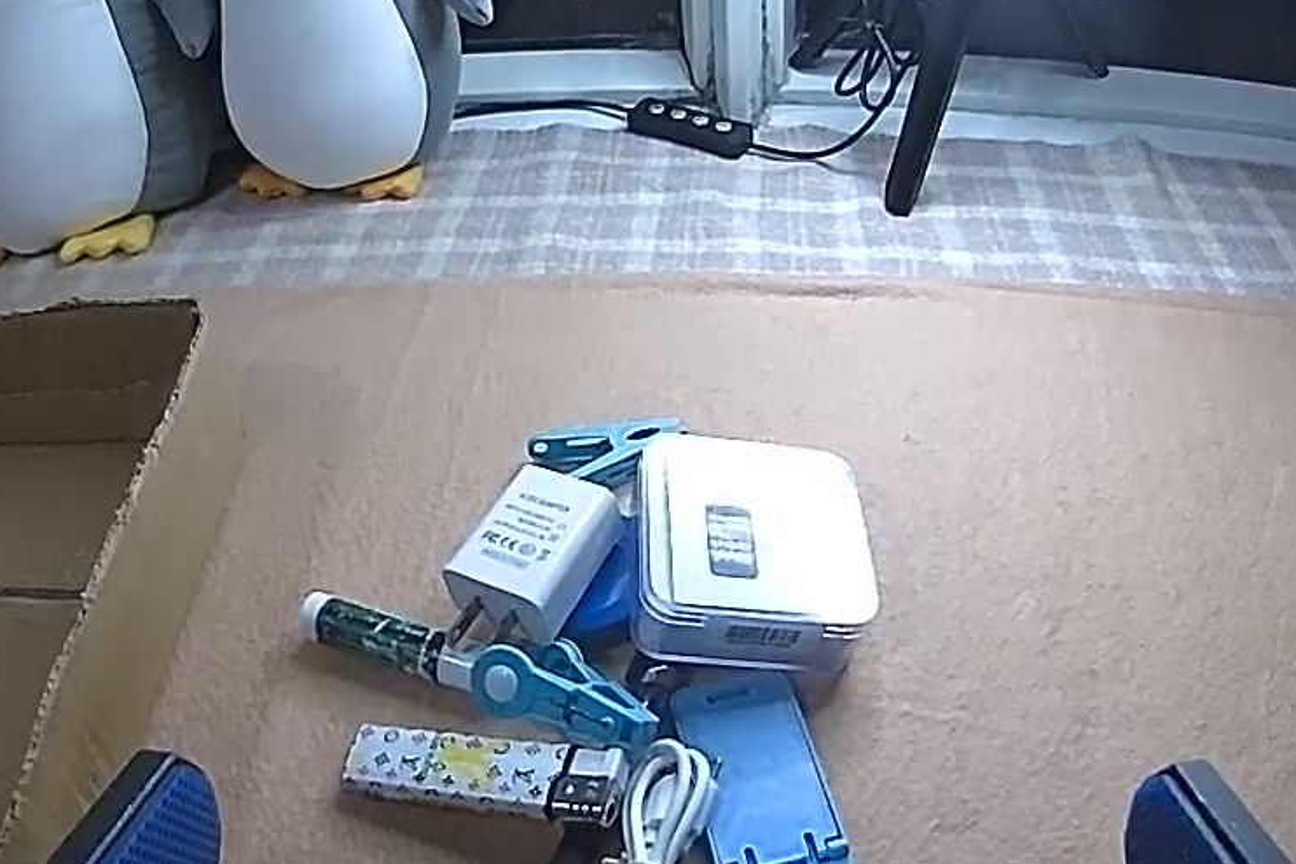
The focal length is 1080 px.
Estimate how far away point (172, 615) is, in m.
0.326
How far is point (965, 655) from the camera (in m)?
0.324
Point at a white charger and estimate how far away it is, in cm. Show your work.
Location: (531, 561)
Edge pixels: (489, 623), (575, 479)
Size in pixels = √((575 − 489)² + (623 − 479)²) = 168 px
Actual size ≈ 5.1 cm
Depth = focal length × actual size / size in pixels = 1080 × 5.1 / 168 = 32.8 cm
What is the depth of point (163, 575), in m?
0.318
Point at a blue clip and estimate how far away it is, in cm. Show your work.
Location: (551, 686)
Edge pixels: (464, 657), (657, 719)
Size in pixels = √((657 − 464)² + (719 − 657)²) = 203 px
Actual size ≈ 5.7 cm
Depth = focal length × actual size / size in pixels = 1080 × 5.7 / 203 = 30.3 cm
